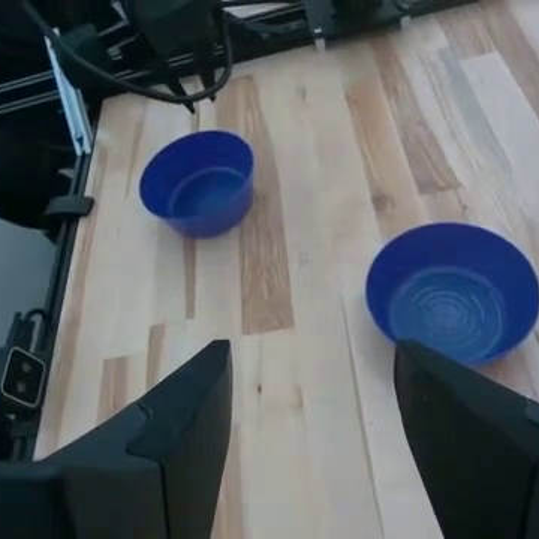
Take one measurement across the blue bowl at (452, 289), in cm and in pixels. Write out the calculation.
True span ≈ 11.8 cm
Edge pixels: (372, 262), (537, 318)
Span in pixels = √((537 - 372)² + (318 - 262)²) = 174 px
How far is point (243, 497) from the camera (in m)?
0.342
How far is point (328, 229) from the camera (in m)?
0.454
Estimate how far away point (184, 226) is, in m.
0.464
